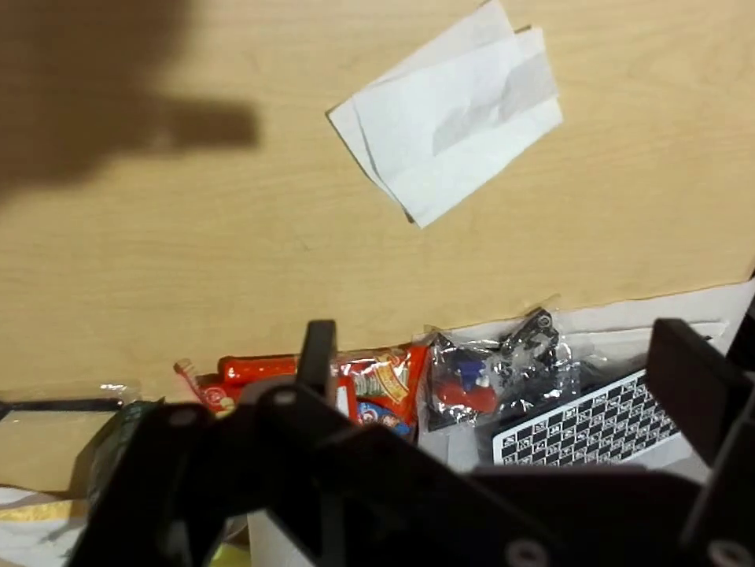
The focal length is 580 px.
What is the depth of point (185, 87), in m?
0.396
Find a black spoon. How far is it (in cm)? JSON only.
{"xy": [40, 405], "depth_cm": 52.3}
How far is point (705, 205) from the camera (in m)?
0.583
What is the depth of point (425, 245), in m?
0.525
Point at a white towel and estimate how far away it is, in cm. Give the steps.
Location: (448, 118)
Opposite edges: (368, 175), (545, 52)
Size in pixels = √((545 - 368)² + (175 - 52)²) = 216 px
Physical size ≈ 16.6 cm
Depth = focal length · physical size / size in pixels = 580 · 16.6 / 216 = 44.6 cm
